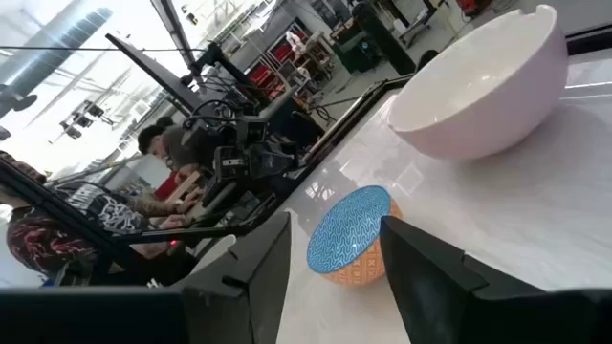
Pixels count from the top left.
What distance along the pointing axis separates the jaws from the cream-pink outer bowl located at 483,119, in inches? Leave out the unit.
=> 7.2
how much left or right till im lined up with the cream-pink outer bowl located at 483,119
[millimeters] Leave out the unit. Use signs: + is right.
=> 148
